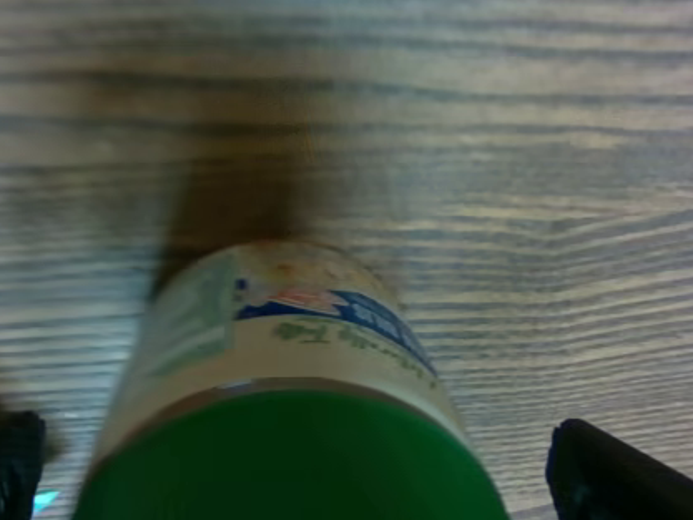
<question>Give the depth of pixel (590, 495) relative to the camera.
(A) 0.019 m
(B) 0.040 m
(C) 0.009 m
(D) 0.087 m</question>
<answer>(D)</answer>
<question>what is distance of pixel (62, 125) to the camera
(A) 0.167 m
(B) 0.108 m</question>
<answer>(B)</answer>
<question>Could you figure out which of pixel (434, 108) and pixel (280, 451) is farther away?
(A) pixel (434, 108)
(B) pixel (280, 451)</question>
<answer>(A)</answer>
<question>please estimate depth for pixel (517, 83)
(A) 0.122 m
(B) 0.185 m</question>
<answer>(A)</answer>
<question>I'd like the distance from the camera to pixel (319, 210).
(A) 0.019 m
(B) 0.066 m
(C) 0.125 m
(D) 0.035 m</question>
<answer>(C)</answer>
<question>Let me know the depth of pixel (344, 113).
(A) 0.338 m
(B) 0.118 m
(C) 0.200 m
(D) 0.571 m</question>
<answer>(B)</answer>
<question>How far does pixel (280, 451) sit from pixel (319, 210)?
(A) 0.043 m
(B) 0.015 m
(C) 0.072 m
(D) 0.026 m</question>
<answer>(C)</answer>
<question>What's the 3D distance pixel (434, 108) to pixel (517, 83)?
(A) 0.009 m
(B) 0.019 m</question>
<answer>(B)</answer>
